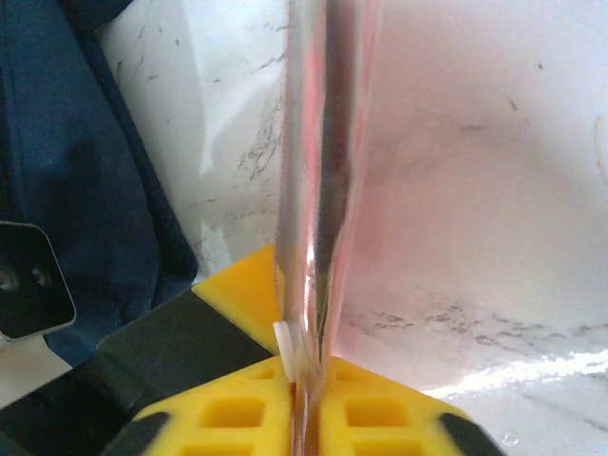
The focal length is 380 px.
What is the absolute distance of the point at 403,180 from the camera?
11.3 centimetres

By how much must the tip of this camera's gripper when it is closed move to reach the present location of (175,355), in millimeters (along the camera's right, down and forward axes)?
(-38, 0, 15)

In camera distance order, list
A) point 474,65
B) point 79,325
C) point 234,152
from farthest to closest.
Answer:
1. point 79,325
2. point 234,152
3. point 474,65

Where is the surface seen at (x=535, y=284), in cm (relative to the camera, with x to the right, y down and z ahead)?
(6.0, 1.4, 9.7)

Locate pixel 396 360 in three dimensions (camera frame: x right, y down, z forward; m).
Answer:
(0.033, 0.046, 0.132)

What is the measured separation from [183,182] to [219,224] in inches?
1.26

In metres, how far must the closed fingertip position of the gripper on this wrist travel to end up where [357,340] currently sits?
0.053

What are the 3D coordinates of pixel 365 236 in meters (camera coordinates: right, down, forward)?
(0.021, 0.002, 0.128)

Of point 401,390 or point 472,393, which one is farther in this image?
point 472,393

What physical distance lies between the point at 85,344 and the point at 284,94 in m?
0.160

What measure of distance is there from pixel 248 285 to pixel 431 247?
0.193 feet

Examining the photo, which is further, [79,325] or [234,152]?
[79,325]

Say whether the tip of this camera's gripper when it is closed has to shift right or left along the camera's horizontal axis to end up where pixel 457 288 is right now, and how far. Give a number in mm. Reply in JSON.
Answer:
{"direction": "right", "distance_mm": 45}

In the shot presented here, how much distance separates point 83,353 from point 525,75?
8.65 inches

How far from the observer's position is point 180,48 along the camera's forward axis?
166mm

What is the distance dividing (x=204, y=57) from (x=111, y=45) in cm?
8.3

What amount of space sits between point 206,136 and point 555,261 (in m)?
0.142

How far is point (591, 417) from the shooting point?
0.096 m

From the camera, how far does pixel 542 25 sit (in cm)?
8.2

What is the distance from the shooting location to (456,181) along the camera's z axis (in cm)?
10.3

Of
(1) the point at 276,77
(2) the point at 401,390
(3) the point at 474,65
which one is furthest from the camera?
(1) the point at 276,77

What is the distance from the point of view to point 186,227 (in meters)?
0.201

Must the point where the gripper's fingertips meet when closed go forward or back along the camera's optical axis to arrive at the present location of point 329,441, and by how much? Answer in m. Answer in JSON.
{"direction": "back", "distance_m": 0.037}

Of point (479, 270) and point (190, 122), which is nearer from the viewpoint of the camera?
point (479, 270)

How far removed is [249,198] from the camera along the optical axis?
0.162 meters

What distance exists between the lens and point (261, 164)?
15.2 centimetres

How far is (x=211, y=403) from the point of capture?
0.225ft
